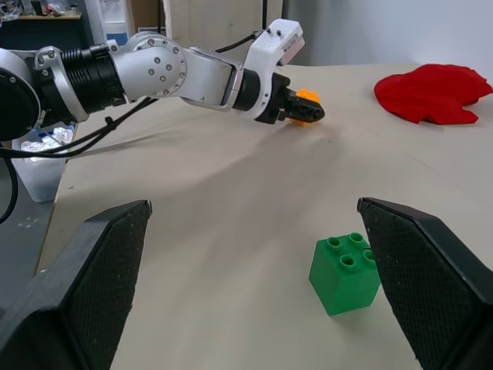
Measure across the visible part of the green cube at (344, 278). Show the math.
Real span ≈ 4.9 cm
Edges: (333, 237), (353, 310)
Apparent span = √((353 - 333)² + (310 - 237)²) = 76 px
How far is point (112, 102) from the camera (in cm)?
28.0
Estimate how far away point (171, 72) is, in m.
0.280
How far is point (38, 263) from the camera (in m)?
0.214
